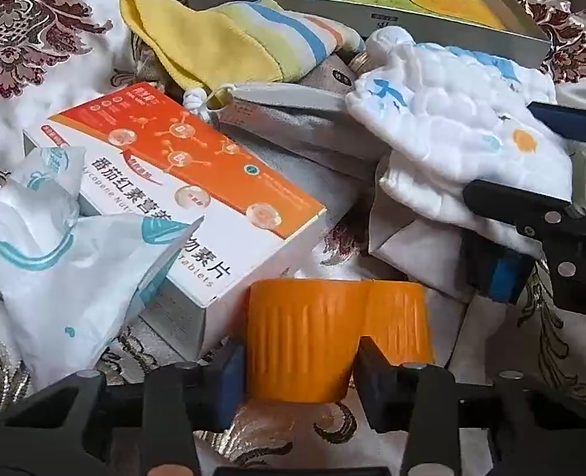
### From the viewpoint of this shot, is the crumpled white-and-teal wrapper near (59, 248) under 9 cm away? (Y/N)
N

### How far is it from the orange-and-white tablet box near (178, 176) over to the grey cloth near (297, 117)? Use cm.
About 6.2 cm, straight-line.

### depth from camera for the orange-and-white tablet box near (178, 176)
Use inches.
The depth is 7.0 in.

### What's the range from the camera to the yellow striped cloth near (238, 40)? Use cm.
Somewhere near 22.4 cm.

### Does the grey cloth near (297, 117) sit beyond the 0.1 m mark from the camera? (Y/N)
Y

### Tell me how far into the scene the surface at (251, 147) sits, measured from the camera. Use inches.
Its depth is about 8.4 in.

